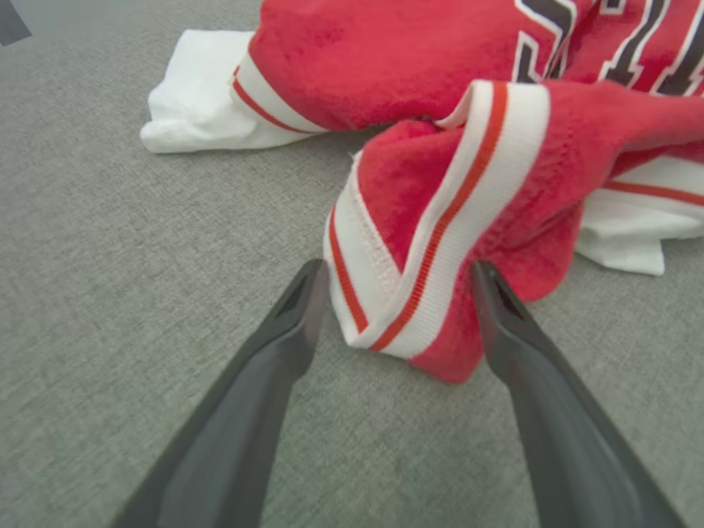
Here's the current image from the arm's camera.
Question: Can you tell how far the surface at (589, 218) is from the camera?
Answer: Around 113 millimeters

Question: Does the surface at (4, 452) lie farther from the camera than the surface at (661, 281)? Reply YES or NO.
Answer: NO

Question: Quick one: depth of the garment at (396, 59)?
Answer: Around 110 millimeters

